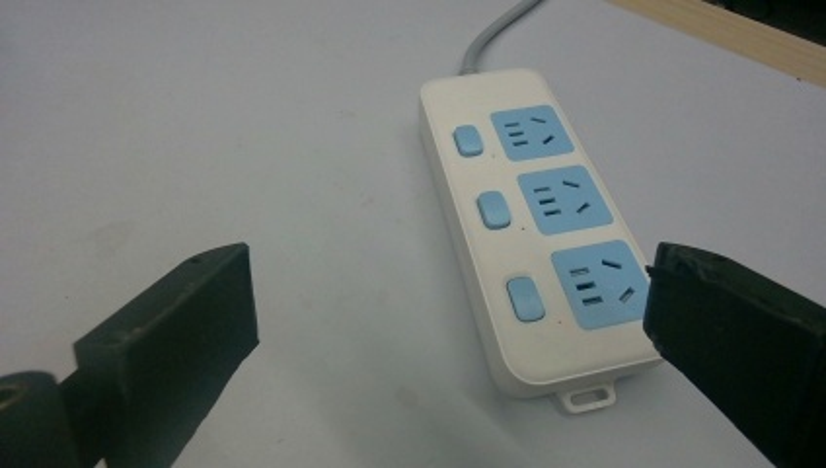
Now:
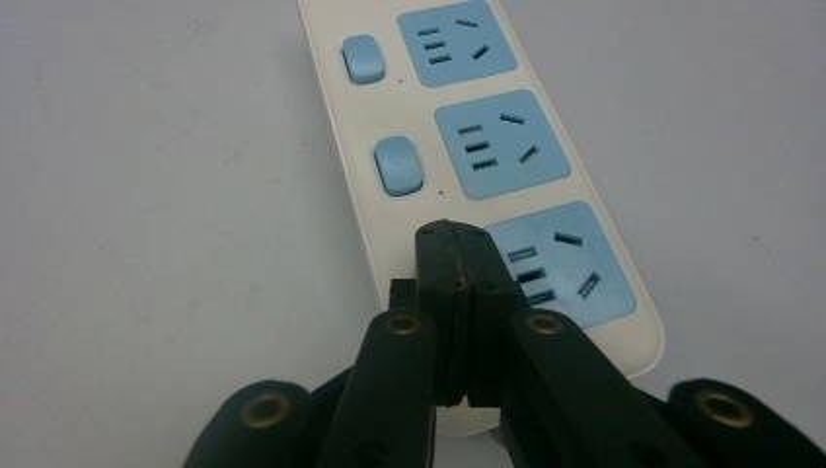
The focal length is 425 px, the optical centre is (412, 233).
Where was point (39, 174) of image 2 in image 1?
[240, 206]
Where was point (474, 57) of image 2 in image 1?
[543, 142]
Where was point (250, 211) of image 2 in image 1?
[380, 239]
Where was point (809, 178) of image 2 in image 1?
[805, 240]
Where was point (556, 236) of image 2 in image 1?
[602, 262]
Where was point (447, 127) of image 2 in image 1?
[526, 187]
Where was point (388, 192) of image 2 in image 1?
[487, 226]
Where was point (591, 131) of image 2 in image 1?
[628, 197]
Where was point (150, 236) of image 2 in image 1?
[313, 252]
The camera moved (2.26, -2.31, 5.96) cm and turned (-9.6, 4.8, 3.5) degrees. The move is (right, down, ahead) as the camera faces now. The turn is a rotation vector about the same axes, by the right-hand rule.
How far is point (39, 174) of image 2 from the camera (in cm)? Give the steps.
Match in image 1: (240, 206)
Lens distortion: small
Corrected for the turn = (240, 206) rotated by (9.6, -4.8, -3.5) degrees = (189, 143)
Parallax in x = 189 - 39 = 150 px
Pixels from centre = 189 - 412 = -223 px
Depth = (focal length · move right - pixels from centre · move ahead) / parallax = (425 · 2.26 - (-223) · 5.96) / 150 = (960.5 - (-1329.08)) / 150 = 2289.58 / 150 = 15.3 cm
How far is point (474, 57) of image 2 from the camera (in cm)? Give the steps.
Match in image 1: (543, 142)
Lens distortion: small
Corrected for the turn = (543, 142) rotated by (9.6, -4.8, -3.5) degrees = (503, 60)
Parallax in x = 503 - 474 = 29 px
Pixels from centre = 503 - 412 = 91 px
Depth = (focal length · move right - pixels from centre · move ahead) / parallax = (425 · 2.26 - 91 · 5.96) / 29 = (960.5 - 542.36) / 29 = 418.14 / 29 = 14.4 cm
